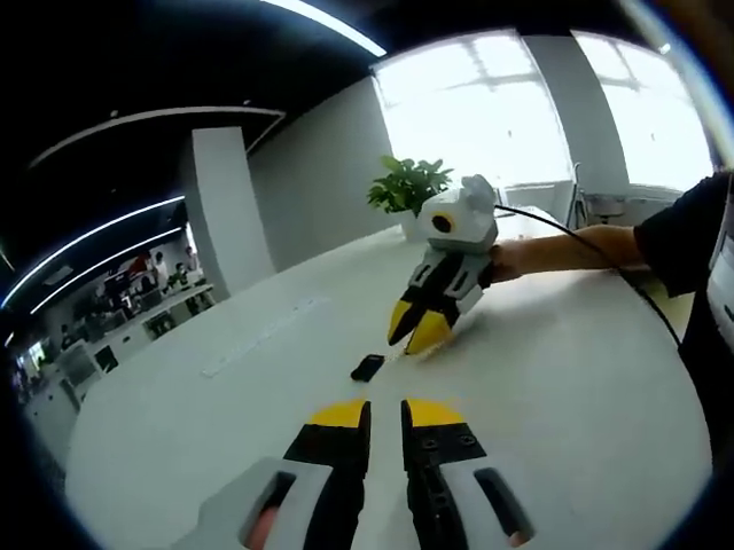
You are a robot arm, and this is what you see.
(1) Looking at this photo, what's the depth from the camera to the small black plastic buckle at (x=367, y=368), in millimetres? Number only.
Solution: 253
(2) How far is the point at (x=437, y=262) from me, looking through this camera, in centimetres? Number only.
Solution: 28.6
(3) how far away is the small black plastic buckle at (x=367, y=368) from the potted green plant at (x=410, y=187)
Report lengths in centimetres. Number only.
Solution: 78.4
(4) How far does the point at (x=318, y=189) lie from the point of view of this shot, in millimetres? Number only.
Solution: 2783
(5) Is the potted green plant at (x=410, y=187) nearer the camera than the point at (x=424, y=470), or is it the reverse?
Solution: point at (x=424, y=470)
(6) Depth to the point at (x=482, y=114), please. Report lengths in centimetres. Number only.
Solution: 165.1
